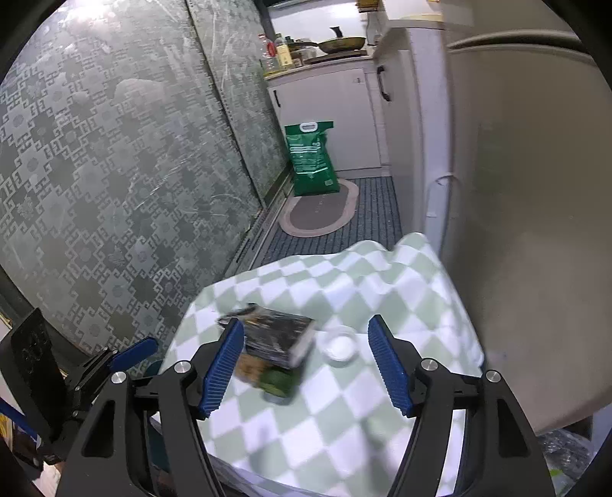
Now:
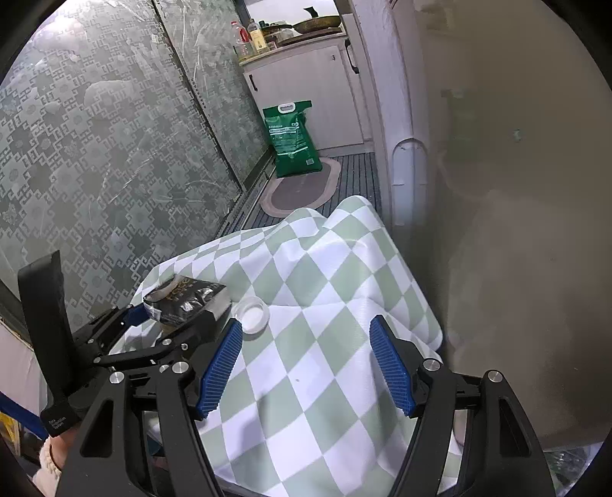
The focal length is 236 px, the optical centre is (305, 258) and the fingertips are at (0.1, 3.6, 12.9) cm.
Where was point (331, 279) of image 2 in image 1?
[414, 311]
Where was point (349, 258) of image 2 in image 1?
[427, 292]
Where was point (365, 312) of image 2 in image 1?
[449, 339]
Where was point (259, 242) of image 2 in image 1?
[332, 272]
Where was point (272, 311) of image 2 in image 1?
[363, 339]
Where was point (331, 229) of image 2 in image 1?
[408, 265]
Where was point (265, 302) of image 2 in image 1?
[355, 332]
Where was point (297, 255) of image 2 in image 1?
[383, 288]
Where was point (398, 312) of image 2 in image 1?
[463, 338]
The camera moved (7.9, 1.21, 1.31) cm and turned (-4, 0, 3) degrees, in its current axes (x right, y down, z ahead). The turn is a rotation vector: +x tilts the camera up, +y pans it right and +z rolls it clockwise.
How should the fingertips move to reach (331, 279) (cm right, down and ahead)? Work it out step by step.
In image 1: (414, 311)
Lens distortion: too large to triangulate
Depth by eye: about 18.0 cm
Right of the camera = (x - centre x) * depth / focal length = (331 - 305) * 18.0 / 236 = 2.0 cm
Down from the camera = (y - centre y) * depth / focal length = (279 - 258) * 18.0 / 236 = 1.6 cm
Offset = (right, down, depth) - fingertips = (2.0, 1.6, 18.0) - (0.1, 3.6, 12.9) = (1.9, -2.0, 5.1) cm
Would the fingertips close on that exact spot? no
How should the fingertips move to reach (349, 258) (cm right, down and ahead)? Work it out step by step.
In image 1: (427, 292)
Lens distortion: too large to triangulate
Depth by eye: about 18.2 cm
Right of the camera = (x - centre x) * depth / focal length = (349 - 305) * 18.2 / 236 = 3.4 cm
Down from the camera = (y - centre y) * depth / focal length = (258 - 258) * 18.2 / 236 = 0.0 cm
Offset = (right, down, depth) - fingertips = (3.4, 0.0, 18.2) - (0.1, 3.6, 12.9) = (3.3, -3.6, 5.3) cm
Would the fingertips close on that exact spot? no
